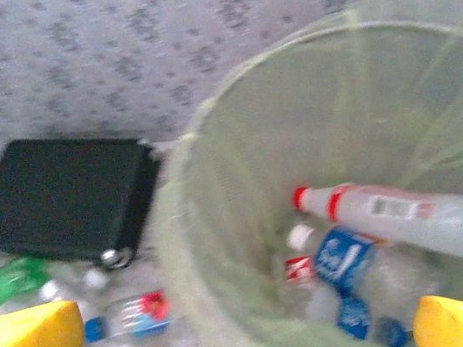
Relative to where the blue cap near (95, 327) is, is the bin near (396, 90) farther from the lens or closer to it? closer
Does the blue cap near (95, 327) show up to the left of the hand in the frame? (Y/N) Y
Without moving the bin near (396, 90), would the gripper need to be moved left to get in line with it? (Y/N) N
